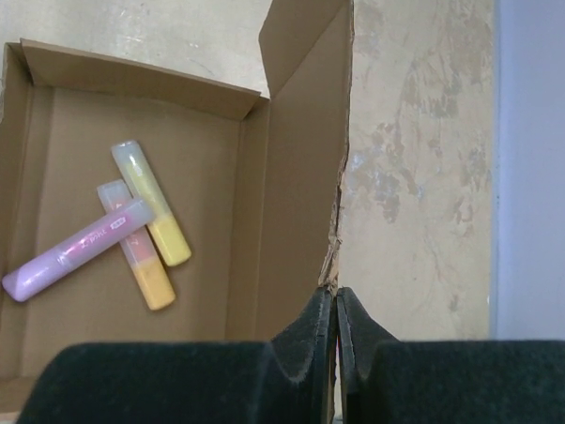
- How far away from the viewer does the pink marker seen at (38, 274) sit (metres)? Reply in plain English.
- It's 0.311 m away.
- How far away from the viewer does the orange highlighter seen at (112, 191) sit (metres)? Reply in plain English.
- It's 0.349 m away.
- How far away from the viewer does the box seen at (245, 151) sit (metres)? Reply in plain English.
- It's 0.406 m away.
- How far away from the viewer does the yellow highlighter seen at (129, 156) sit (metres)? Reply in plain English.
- It's 0.357 m away.
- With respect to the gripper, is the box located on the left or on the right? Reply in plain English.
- Pretty sure it's left.
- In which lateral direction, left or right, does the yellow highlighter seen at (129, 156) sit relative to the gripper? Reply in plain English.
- I'd say left.
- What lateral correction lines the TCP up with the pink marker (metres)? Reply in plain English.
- Should be 0.231 m to the left.
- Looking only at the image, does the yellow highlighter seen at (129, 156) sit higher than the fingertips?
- Yes.
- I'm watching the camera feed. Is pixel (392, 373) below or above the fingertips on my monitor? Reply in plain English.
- In the picture, pixel (392, 373) is below the fingertips.
